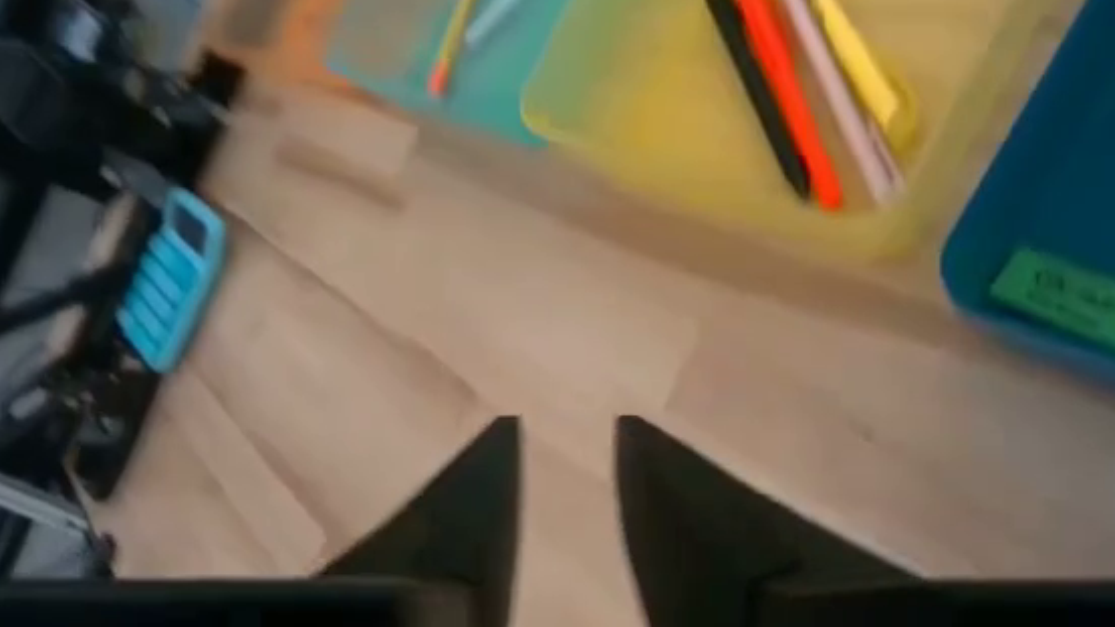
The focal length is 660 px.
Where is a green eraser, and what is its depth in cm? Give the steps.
Pixel: (1087, 303)
Opposite edges: (1070, 332), (1093, 272)
Size in the image = sqrt((1093 - 1070)^2 + (332 - 272)^2) = 64 px
Real size: about 2.4 cm
Depth = focal length * real size / size in the image = 660 * 2.4 / 64 = 24.8 cm
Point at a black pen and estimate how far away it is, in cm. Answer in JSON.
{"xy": [724, 11], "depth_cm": 34.5}
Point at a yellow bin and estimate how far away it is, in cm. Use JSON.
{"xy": [634, 93], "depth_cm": 37.4}
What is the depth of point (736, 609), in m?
0.064
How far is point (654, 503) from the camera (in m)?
0.086
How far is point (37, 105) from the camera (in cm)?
57.1
